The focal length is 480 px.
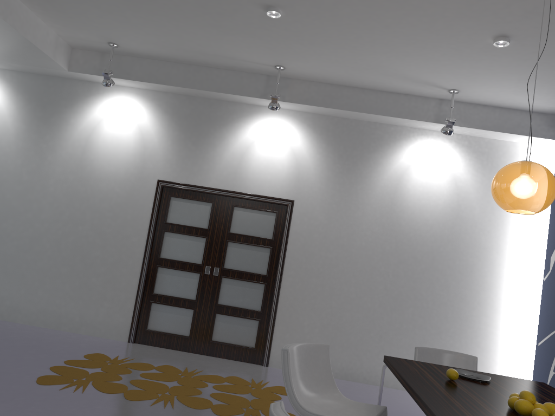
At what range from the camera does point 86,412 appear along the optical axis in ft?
11.7

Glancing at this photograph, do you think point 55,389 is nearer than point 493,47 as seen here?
Yes

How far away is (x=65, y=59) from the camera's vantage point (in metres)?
5.91

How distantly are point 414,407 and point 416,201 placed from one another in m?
2.37

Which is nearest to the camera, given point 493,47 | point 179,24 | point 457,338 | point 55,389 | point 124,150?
point 55,389

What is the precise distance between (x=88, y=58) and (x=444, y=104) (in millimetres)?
4411

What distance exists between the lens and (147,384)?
14.5 ft

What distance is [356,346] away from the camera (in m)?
5.81

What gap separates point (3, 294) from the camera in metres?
6.07

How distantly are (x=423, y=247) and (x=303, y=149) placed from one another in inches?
75.3

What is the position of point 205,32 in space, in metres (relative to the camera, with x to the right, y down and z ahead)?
(-0.74, -1.81, 4.95)

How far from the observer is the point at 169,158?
615 cm

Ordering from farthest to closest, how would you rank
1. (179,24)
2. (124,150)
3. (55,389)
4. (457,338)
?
(124,150) > (457,338) > (179,24) > (55,389)

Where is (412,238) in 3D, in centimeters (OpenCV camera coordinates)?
(166, 38, 591)

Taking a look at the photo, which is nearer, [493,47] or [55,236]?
[493,47]

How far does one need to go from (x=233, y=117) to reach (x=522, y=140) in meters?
3.57

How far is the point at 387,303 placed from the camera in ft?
19.2

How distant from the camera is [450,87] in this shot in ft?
17.6

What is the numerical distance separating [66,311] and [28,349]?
108 cm

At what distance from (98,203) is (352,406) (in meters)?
4.29

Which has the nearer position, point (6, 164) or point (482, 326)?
point (482, 326)

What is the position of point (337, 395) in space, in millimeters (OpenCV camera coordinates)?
(409, 1272, 3256)

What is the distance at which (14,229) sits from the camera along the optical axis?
6146 mm
